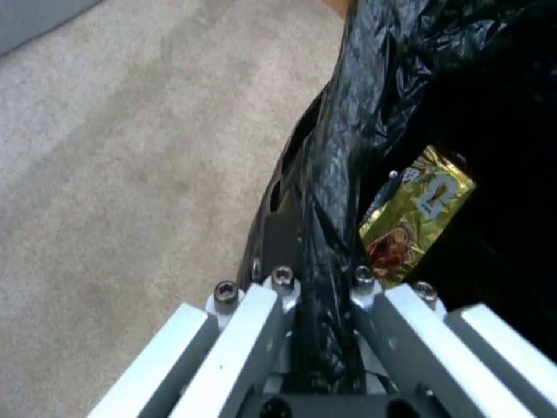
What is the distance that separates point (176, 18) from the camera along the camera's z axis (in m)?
0.615

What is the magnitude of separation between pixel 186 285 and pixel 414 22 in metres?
0.358

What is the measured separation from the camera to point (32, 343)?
31.2cm

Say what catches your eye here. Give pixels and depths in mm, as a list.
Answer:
- gold snack wrapper (415,223): 234 mm

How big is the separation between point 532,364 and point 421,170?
173 millimetres

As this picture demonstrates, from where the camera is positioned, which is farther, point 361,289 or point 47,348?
point 47,348

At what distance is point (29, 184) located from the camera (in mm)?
375

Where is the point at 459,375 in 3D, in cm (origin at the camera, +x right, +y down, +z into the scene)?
(4.0, 2.8, 6.2)

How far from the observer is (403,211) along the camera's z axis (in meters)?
0.233

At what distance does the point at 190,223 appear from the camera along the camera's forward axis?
0.437 metres

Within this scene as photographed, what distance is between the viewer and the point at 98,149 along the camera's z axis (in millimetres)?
430

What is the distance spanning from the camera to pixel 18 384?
29.5 cm

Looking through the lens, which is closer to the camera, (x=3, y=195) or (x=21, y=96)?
(x=3, y=195)

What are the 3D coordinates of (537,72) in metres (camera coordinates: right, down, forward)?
(0.161, -0.064, 0.176)

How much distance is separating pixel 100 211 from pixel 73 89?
0.586 ft

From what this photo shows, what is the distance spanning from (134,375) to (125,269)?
35.6cm

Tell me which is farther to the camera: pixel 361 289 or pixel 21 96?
pixel 21 96

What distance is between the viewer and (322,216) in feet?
0.337
